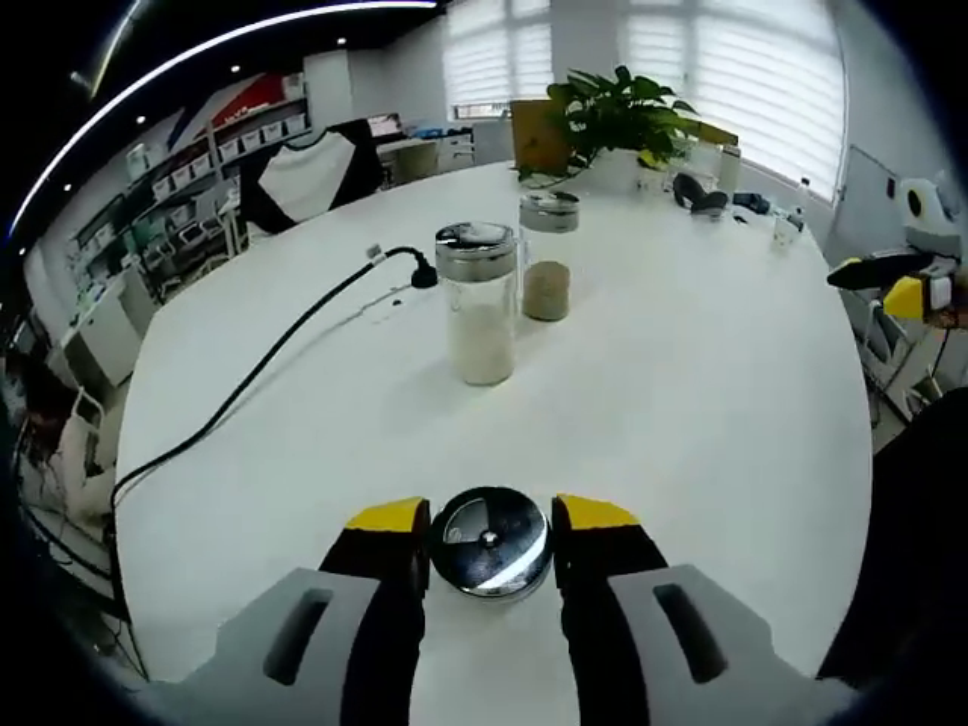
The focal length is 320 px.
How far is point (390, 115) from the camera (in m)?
2.276
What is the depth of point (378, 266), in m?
0.429
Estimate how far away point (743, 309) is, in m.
0.337
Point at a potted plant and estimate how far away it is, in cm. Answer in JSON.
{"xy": [623, 124], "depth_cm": 57.4}
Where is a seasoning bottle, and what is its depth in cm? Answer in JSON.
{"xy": [475, 250], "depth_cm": 18.1}
